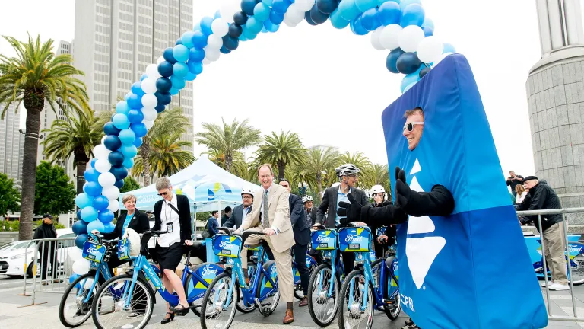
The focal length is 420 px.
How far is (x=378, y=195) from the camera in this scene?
22.9ft

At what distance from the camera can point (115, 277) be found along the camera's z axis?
5.35m

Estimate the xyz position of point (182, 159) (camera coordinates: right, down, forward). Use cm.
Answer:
(-1021, -46, 3916)

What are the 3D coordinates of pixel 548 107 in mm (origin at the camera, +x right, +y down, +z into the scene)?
(7980, -1785, 13109)

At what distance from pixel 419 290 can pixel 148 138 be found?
31407 millimetres

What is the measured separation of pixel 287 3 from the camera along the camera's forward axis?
721cm

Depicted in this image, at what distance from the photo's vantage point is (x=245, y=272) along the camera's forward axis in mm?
5859

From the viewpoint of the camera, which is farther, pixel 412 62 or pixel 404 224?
pixel 412 62

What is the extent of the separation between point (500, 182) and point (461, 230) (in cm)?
33

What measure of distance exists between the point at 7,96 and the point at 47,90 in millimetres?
1965

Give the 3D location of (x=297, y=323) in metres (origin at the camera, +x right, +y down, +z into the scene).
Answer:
(0.08, 2.14, 5.70)

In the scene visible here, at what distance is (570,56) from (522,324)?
44.4 feet

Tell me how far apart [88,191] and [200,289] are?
406 cm

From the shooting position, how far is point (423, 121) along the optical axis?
265 cm

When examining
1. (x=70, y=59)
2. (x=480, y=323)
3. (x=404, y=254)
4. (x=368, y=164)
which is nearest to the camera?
(x=480, y=323)

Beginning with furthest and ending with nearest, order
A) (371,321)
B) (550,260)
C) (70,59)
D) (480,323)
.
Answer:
1. (70,59)
2. (550,260)
3. (371,321)
4. (480,323)

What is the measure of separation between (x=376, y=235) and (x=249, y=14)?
4567 millimetres

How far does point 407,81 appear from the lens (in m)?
5.16

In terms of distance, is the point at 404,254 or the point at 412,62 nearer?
the point at 404,254

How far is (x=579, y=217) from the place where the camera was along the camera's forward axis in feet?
40.1

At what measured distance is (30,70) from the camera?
64.6 feet

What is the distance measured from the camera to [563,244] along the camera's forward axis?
681 cm

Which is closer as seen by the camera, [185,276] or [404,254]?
[404,254]
